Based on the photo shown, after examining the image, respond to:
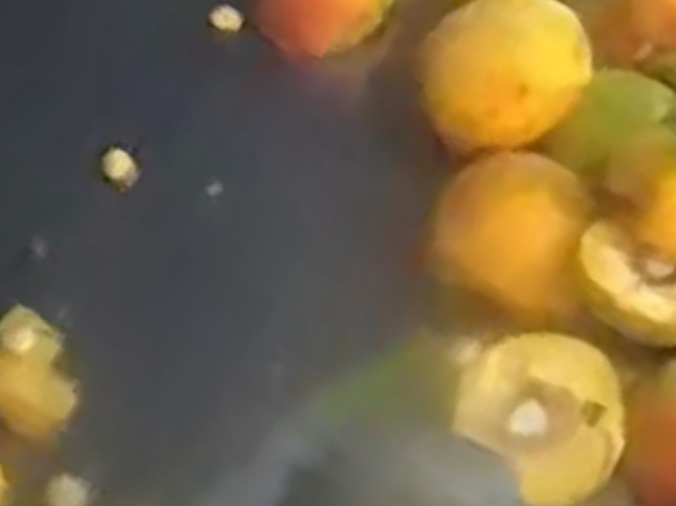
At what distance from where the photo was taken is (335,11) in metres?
0.633

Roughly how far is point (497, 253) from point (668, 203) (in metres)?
0.067

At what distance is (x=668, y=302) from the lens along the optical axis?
50.0 cm

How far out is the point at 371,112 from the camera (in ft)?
2.176

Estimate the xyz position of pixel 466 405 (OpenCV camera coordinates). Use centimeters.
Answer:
(4.4, 5.2, 49.9)

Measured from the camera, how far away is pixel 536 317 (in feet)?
1.736

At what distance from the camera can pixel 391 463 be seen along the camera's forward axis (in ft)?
0.960

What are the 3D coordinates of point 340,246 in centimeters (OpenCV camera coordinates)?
(0.2, -0.3, 68.3)

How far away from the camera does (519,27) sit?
1.856 feet

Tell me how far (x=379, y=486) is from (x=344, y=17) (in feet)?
1.227

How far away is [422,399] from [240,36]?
0.729 feet

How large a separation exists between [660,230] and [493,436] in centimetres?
9.3

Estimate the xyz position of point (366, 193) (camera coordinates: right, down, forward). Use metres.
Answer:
(0.014, -0.028, 0.681)

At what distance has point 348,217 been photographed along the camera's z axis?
68.1cm

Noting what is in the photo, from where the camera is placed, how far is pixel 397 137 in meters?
0.676

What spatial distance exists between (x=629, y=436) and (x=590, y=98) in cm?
14.3

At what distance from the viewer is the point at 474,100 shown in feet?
1.846
